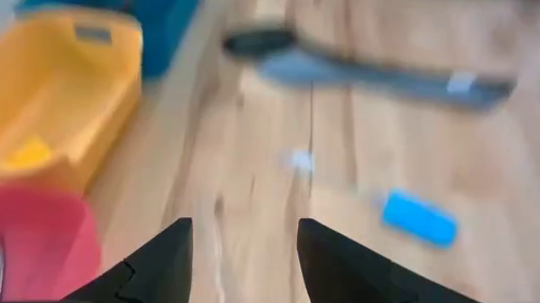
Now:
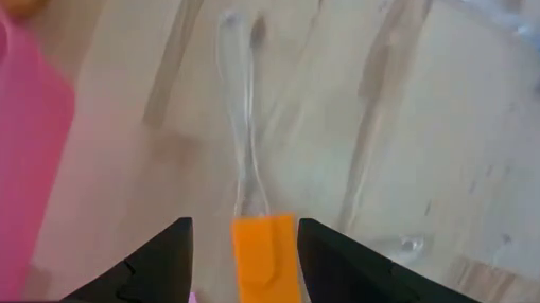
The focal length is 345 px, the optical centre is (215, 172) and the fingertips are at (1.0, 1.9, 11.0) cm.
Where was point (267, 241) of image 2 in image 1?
out of view
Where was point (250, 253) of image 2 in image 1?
out of view
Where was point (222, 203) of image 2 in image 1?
out of view
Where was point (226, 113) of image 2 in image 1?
[205, 255]
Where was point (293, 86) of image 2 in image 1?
[244, 234]
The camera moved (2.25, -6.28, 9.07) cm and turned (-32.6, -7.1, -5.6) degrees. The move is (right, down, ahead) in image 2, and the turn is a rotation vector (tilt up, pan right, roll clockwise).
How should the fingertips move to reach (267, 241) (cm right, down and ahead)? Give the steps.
Same point in image 1: out of view, so can't triangulate
Depth ≈ 17.4 cm
Right of the camera = (x - centre x) * depth / focal length = (267 - 215) * 17.4 / 345 = 2.6 cm
Down from the camera = (y - centre y) * depth / focal length = (241 - 172) * 17.4 / 345 = 3.5 cm
Offset = (right, down, depth) - fingertips = (2.6, 3.5, 17.4) - (1.0, 1.9, 11.0) = (1.6, 1.6, 6.4) cm
If I closed now, would that point be between the fingertips? no
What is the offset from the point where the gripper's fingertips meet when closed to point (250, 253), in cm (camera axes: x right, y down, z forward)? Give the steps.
Same point in image 1: out of view, so can't triangulate
Depth ≈ 17.4 cm
Right of the camera = (x - centre x) * depth / focal length = (250 - 215) * 17.4 / 345 = 1.8 cm
Down from the camera = (y - centre y) * depth / focal length = (253 - 172) * 17.4 / 345 = 4.1 cm
Offset = (right, down, depth) - fingertips = (1.8, 4.1, 17.4) - (1.0, 1.9, 11.0) = (0.8, 2.2, 6.4) cm
If I closed now, would that point be between the fingertips? no
